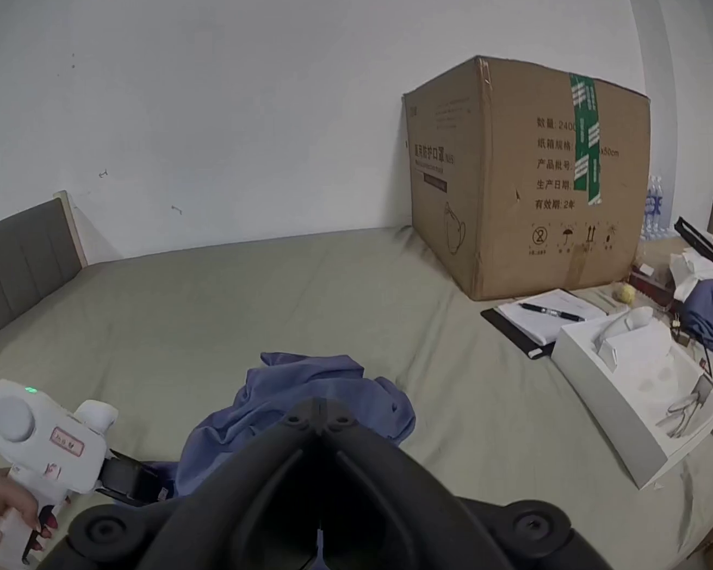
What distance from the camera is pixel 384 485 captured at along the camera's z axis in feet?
0.212

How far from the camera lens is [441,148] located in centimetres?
72.6

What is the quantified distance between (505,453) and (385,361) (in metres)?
0.235

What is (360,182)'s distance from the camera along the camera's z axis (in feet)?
3.652

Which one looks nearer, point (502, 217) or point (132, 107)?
point (502, 217)

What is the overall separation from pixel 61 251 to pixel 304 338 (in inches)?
49.19

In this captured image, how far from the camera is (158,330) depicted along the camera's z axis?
1.931ft

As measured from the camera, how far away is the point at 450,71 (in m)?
0.560

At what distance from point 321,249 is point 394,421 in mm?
704

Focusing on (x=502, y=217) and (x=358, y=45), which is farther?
(x=358, y=45)

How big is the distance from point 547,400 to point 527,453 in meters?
0.102

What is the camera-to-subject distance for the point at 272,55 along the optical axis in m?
0.867

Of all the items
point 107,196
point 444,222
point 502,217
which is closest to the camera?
point 502,217

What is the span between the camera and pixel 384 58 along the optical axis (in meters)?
0.913

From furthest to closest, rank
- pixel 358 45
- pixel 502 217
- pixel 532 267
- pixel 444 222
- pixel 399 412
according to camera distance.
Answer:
pixel 358 45, pixel 444 222, pixel 532 267, pixel 502 217, pixel 399 412

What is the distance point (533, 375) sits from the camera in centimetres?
43.0

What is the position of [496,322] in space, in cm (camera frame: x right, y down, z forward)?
(27.1, 7.3, 56.3)

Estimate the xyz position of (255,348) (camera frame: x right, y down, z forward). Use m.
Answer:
(-0.182, 0.116, 0.534)

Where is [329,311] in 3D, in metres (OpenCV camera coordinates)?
(-0.055, 0.054, 0.639)

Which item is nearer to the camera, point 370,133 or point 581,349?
point 581,349

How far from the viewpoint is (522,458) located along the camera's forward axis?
12.12 inches

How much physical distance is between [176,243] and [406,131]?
102.3 centimetres

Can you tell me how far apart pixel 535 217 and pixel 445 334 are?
1.023 feet
